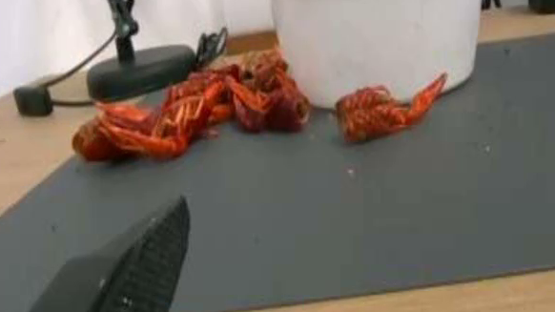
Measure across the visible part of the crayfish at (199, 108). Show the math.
True size ≈ 18.0 cm
Edges: (73, 136), (297, 87)
Size in the image = √((297 - 73)² + (136 - 87)²) = 229 px
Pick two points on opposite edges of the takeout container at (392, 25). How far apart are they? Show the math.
True size ≈ 18.0 cm
Edges: (279, 43), (479, 13)
Size in the image = √((479 - 279)² + (43 - 13)²) = 202 px
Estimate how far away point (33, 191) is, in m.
0.354
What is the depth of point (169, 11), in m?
0.772
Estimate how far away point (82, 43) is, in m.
0.785
